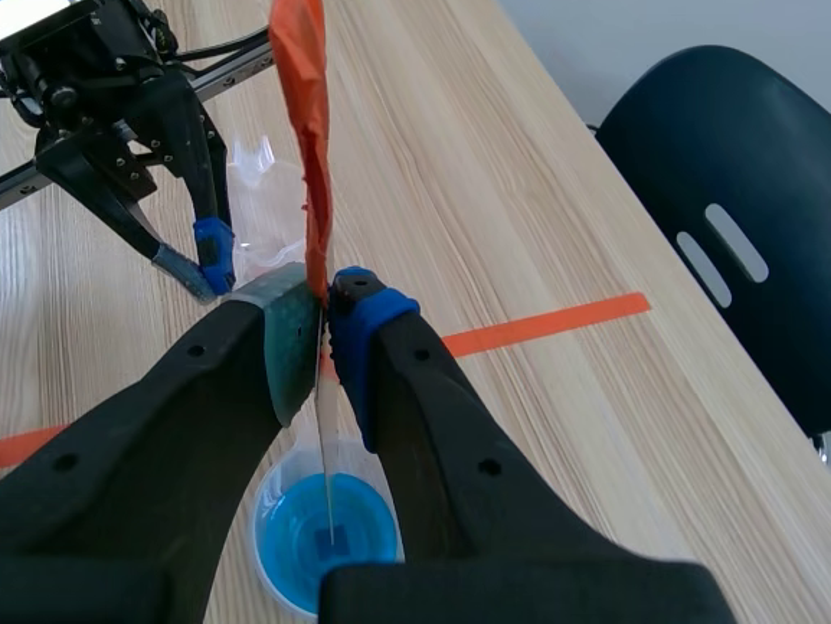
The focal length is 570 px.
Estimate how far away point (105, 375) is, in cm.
41.1
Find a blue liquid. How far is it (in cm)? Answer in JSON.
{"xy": [298, 552], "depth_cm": 34.7}
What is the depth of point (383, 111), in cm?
60.7
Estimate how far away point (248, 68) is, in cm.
26.1
